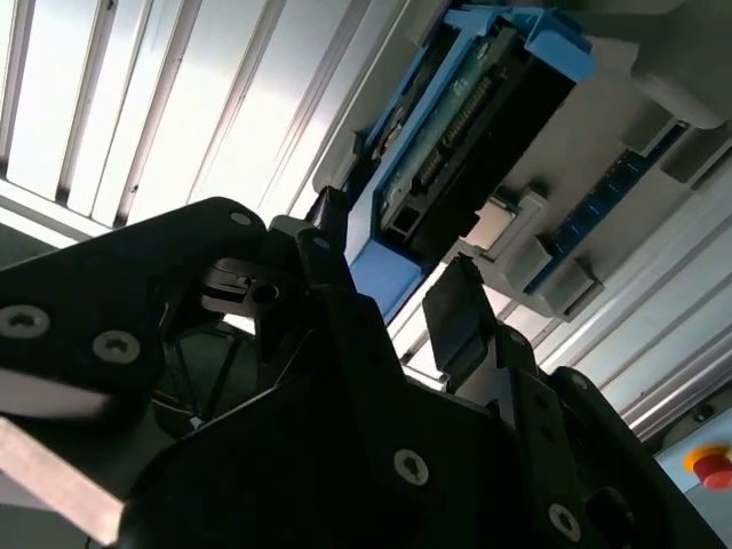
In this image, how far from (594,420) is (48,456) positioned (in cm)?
10.5

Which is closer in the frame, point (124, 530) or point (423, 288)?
point (124, 530)

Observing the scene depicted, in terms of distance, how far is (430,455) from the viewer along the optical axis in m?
0.07

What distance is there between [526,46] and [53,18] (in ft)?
0.89

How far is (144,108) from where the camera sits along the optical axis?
0.28m

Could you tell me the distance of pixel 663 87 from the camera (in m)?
0.13

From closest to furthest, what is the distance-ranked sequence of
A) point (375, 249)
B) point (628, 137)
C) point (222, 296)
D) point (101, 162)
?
point (222, 296) < point (375, 249) < point (628, 137) < point (101, 162)

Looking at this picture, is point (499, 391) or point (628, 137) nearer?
point (499, 391)

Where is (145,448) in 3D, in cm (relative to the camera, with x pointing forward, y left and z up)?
(6.3, 3.1, -2.5)

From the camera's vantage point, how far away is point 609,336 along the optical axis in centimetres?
36.0

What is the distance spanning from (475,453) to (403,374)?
19 millimetres

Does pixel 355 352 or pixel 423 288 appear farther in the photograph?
pixel 423 288

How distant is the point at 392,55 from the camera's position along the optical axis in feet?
0.83

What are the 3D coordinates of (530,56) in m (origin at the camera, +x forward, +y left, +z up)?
(0.116, -0.043, 0.056)

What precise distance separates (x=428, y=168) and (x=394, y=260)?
3.0 cm

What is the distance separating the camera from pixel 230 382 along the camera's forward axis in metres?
1.46

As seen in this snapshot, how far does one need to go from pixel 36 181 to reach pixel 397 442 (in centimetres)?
34.0

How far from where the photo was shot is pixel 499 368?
0.10m

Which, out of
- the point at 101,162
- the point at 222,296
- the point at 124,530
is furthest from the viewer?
the point at 101,162

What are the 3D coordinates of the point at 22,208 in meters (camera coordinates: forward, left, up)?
(0.315, 0.239, 0.045)

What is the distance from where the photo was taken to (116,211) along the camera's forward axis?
0.31 m

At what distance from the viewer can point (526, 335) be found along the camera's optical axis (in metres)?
0.36

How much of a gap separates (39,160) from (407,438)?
33.3 cm
